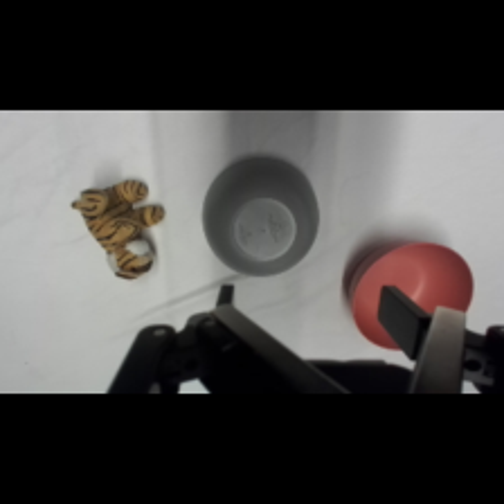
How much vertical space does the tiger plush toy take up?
0.073m
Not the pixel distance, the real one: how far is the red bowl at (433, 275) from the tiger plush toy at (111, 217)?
0.495m
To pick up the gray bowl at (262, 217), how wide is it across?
0.159m
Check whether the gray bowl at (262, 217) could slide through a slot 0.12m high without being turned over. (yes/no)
yes
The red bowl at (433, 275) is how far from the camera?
0.445m
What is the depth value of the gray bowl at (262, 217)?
0.353m
